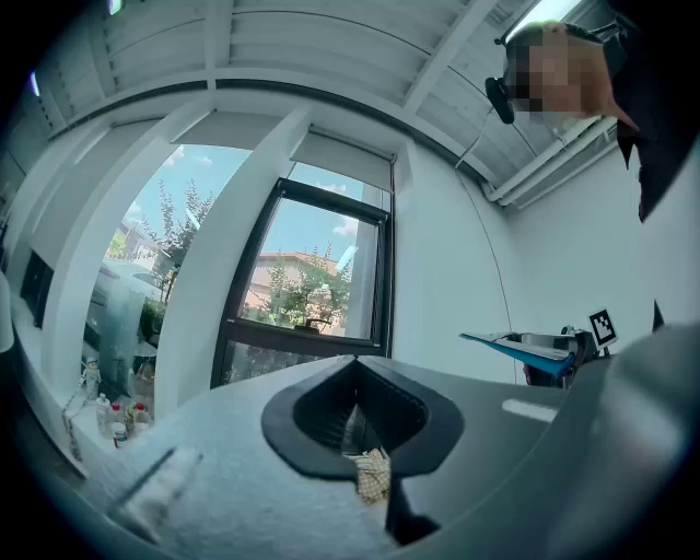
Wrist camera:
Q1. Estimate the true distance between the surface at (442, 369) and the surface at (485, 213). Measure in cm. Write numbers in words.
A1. one hundred forty-one centimetres

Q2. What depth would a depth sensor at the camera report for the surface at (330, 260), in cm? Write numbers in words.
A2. ninety-nine centimetres

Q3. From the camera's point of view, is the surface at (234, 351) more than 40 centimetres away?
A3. yep

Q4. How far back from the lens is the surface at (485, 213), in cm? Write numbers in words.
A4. one hundred twenty centimetres

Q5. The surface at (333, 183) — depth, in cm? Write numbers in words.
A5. one hundred ten centimetres

